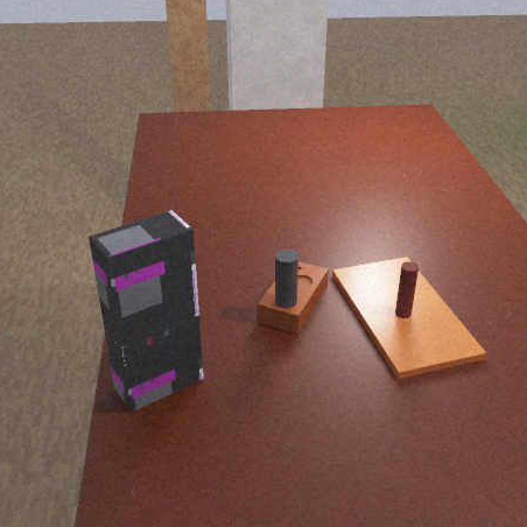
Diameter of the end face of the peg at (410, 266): 0.019 metres
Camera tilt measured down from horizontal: 35 degrees
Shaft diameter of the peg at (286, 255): 0.026 metres
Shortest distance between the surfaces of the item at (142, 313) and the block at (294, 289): 0.099 metres
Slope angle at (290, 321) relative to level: 90 degrees
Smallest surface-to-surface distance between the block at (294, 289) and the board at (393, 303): 0.014 metres
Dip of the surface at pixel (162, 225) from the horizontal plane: 0 degrees
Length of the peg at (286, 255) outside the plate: 0.064 metres
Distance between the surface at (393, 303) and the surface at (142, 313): 0.323 metres
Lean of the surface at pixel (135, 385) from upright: 0 degrees
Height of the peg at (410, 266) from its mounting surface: 0.068 metres
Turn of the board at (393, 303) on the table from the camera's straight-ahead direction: 16 degrees
